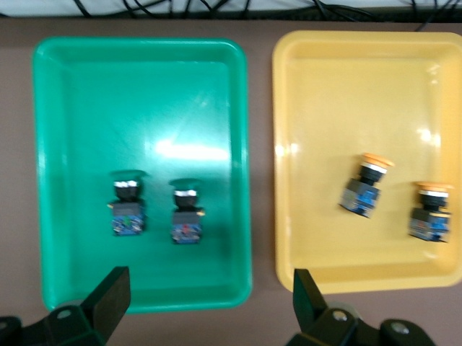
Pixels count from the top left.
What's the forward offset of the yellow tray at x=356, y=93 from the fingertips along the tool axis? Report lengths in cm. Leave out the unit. 23.2
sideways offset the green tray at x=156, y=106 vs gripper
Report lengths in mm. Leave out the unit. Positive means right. -86
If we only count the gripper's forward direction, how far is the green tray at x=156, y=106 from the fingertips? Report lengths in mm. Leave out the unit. 212
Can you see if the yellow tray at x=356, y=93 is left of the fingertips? No
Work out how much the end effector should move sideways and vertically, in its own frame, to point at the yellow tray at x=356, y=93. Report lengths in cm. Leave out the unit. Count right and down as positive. [18.2, -14.4]
